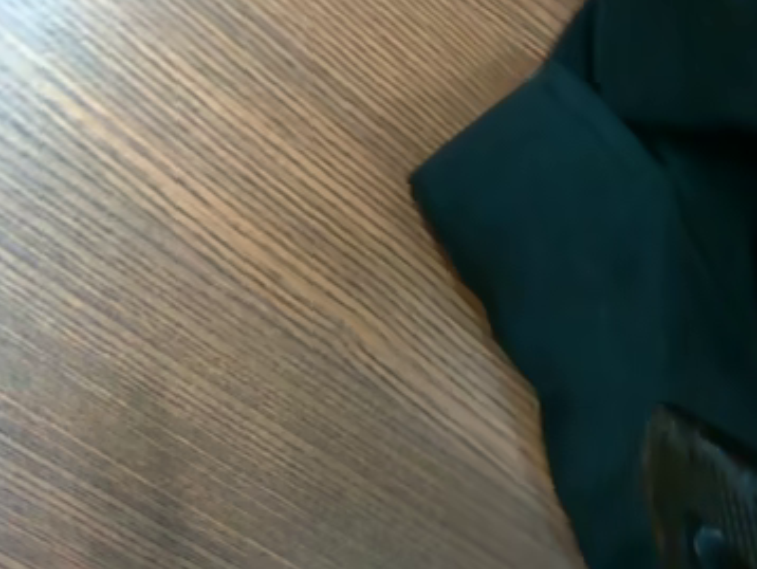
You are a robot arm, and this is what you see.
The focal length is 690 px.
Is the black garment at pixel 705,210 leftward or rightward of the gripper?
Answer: right
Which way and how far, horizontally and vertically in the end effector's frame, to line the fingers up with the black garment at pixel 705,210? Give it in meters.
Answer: right: 0.122, then down: 0.026
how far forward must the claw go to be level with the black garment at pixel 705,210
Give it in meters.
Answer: 0.118
